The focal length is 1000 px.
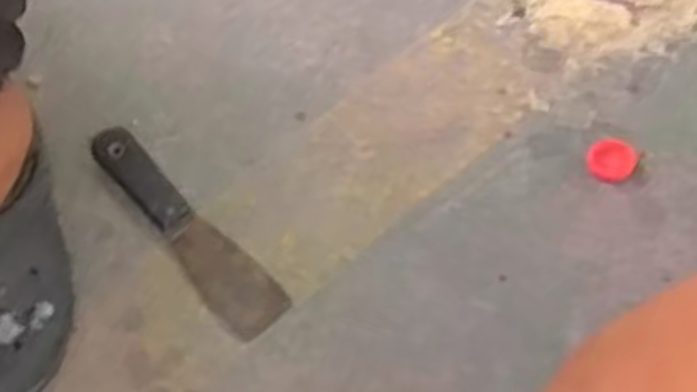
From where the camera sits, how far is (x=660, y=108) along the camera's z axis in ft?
2.683

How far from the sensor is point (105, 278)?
2.401 feet

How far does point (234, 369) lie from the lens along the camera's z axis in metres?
0.715

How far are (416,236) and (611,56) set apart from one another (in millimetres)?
235

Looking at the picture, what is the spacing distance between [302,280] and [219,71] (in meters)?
0.189

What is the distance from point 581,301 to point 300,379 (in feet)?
0.702

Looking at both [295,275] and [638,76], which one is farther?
[638,76]

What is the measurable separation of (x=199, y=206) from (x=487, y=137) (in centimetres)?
23.5

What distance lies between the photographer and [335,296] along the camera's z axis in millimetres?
735

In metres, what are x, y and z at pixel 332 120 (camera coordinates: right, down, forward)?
(-0.013, -0.061, 0.798)

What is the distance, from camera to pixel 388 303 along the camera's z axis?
0.736 m

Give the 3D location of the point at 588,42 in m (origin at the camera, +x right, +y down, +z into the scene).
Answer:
(0.198, -0.127, 0.843)

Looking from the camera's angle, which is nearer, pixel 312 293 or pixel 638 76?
pixel 312 293

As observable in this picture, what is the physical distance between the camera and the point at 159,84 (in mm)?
799

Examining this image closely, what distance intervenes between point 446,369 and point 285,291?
128 millimetres

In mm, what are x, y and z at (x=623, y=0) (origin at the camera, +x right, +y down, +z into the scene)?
(234, -167, 868)

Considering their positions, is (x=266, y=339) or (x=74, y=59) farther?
(x=74, y=59)

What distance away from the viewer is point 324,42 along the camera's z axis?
825 millimetres

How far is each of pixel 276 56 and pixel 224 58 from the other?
4.4 cm

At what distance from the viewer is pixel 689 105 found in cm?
82.5

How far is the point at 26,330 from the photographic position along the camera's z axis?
2.213 ft
